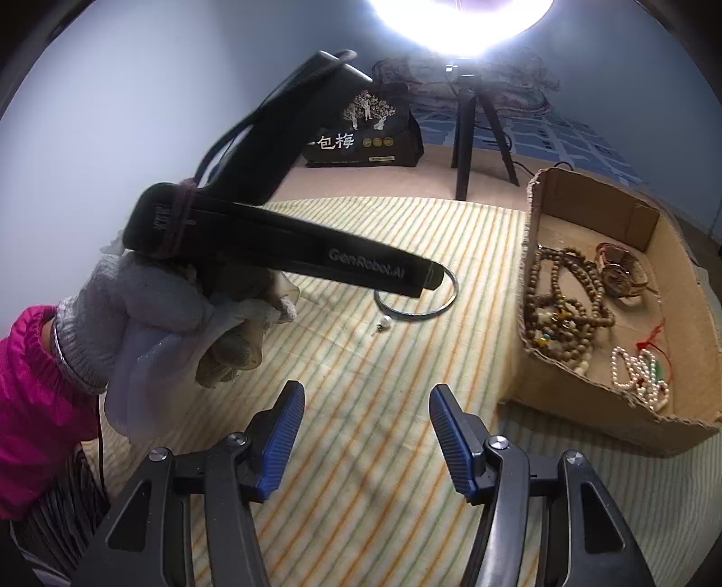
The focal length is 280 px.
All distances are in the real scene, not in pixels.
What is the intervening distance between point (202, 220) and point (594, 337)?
0.244 metres

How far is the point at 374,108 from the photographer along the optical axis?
0.369m

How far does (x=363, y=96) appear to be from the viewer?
0.358m

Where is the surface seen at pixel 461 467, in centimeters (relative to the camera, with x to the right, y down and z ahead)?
(2.9, 4.6, 7.0)

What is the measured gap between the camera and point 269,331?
0.225m

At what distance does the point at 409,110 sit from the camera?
1.151 feet

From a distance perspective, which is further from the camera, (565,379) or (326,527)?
(326,527)

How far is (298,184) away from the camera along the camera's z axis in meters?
0.444

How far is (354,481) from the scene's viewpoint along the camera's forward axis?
0.455 feet

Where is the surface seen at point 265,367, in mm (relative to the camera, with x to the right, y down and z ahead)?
(-76, 42, 202)

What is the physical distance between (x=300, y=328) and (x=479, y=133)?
71.5 centimetres

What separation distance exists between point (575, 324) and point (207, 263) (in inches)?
8.54

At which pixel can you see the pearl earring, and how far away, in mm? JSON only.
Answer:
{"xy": [384, 323], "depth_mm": 207}

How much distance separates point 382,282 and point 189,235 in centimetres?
7.5

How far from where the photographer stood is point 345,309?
22.6 centimetres

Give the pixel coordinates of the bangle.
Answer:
[418, 312]

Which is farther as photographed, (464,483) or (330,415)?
(330,415)

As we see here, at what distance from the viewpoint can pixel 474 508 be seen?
11.5 cm

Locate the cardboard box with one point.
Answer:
(533, 271)

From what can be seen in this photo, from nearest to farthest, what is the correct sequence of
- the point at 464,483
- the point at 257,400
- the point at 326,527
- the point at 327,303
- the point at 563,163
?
the point at 464,483 → the point at 326,527 → the point at 257,400 → the point at 327,303 → the point at 563,163
